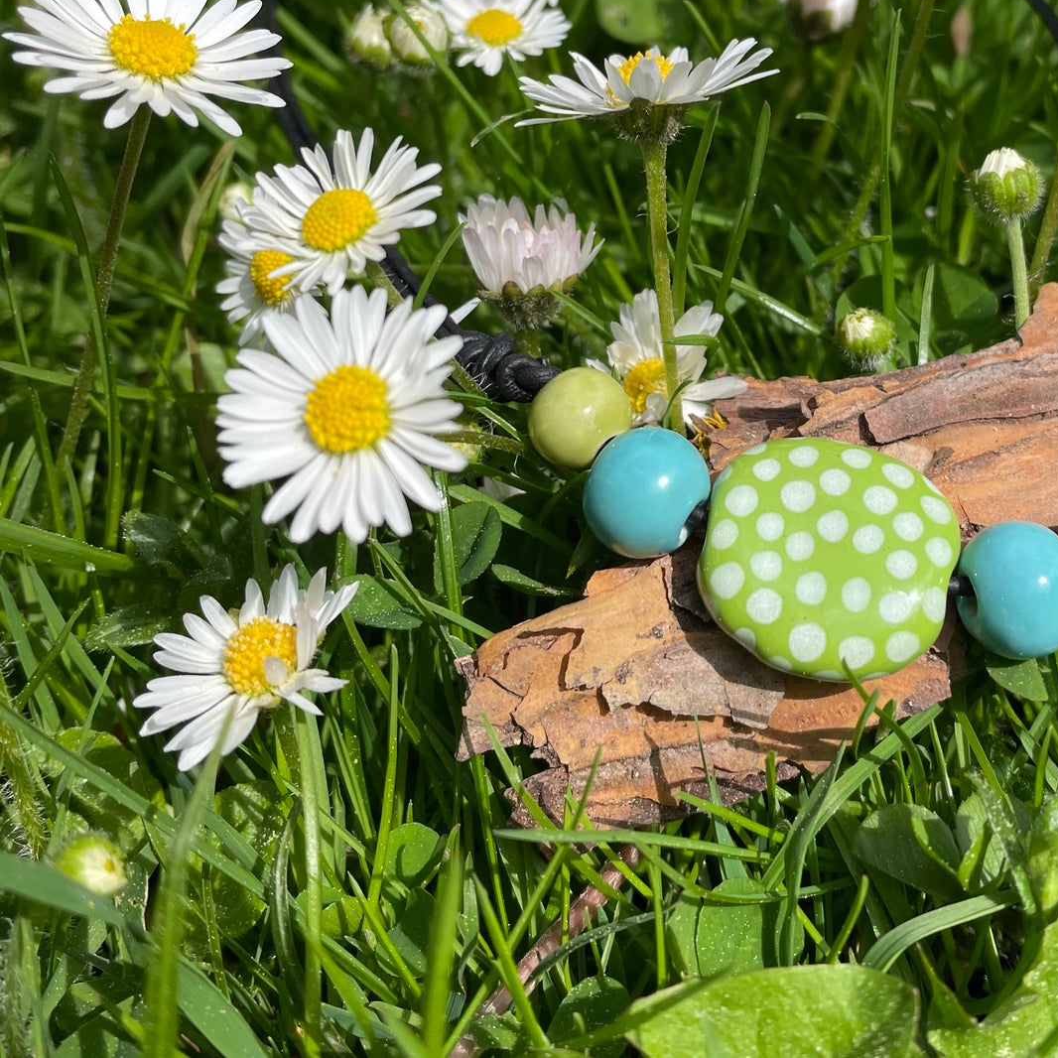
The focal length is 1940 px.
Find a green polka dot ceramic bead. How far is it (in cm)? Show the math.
Position in the image: (827, 558)
Endpoints: (709, 512), (944, 603)
Apparent size = √((944 - 709)² + (603 - 512)²) = 252 px
Actual size ≈ 2.2 cm
Distance from the camera = focal length · actual size / apparent size = 1940 · 2.2 / 252 = 16.9 cm
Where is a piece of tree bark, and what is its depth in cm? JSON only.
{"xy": [982, 456], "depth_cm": 18.6}
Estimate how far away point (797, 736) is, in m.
0.172
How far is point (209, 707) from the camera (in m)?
0.169
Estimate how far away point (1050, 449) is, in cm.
18.6
